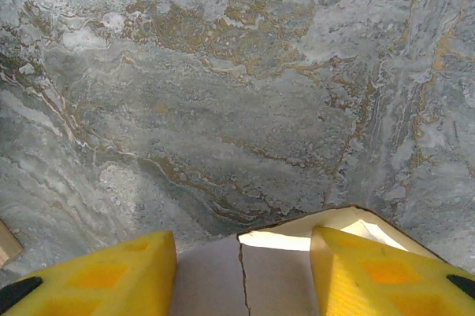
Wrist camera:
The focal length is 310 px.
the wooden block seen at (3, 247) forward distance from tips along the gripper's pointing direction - 13.8cm
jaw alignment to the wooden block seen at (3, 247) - left by 21.7cm, down by 14.7cm
